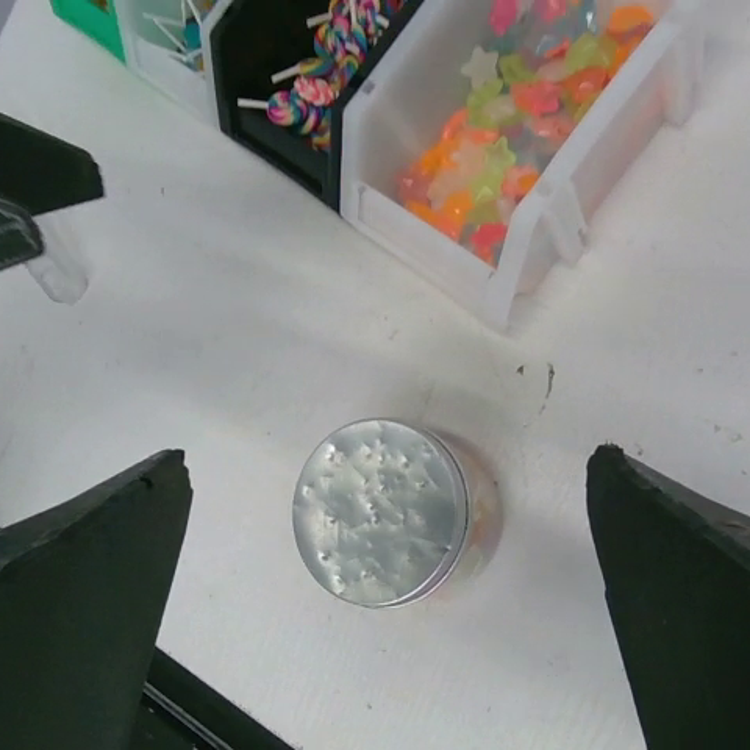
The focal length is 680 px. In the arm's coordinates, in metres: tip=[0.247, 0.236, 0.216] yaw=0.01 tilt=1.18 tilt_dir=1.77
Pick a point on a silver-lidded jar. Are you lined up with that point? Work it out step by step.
Silver-lidded jar: at (397, 519)
Going straight down, the gripper lands at: (561, 513)
Offset right in the picture ≈ -0.058 m
Offset up in the picture ≈ -0.004 m
Picture right, in the arm's axes = (cos(yaw), sin(yaw)) = (cos(0.01), sin(0.01)) = (1.000, 0.010)
Picture up, in the arm's axes = (-sin(yaw), cos(yaw)) = (-0.010, 1.000)
Move = offset right * picture right + offset up * picture up = -0.058 * (1.000, 0.010) + (-0.004) * (-0.010, 1.000) = (-0.058, -0.005) m
Target = tip + move = (0.247, 0.236) + (-0.058, -0.005) = (0.189, 0.231) m
Length of the move = sqrt((-0.058)^2 + (-0.005)^2) = 0.058 m
Lined up (within 0.02 m)? 0.058 >= 0.02, so no
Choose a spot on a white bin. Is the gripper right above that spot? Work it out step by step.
White bin: at (411, 94)
Going straight down, the gripper lands at: (561, 513)
Offset right in the picture ≈ -0.052 m
Offset up in the picture ≈ 0.215 m
Picture right, in the arm's axes = (cos(yaw), sin(yaw)) = (cos(0.01), sin(0.01)) = (1.000, 0.010)
Picture up, in the arm's axes = (-sin(yaw), cos(yaw)) = (-0.010, 1.000)
Move = offset right * picture right + offset up * picture up = -0.052 * (1.000, 0.010) + 0.215 * (-0.010, 1.000) = (-0.054, 0.214) m
Target = tip + move = (0.247, 0.236) + (-0.054, 0.214) = (0.193, 0.450) m
Length of the move = sqrt((-0.054)^2 + 0.214^2) = 0.221 m
Lined up (within 0.02 m)? 0.221 >= 0.02, so no
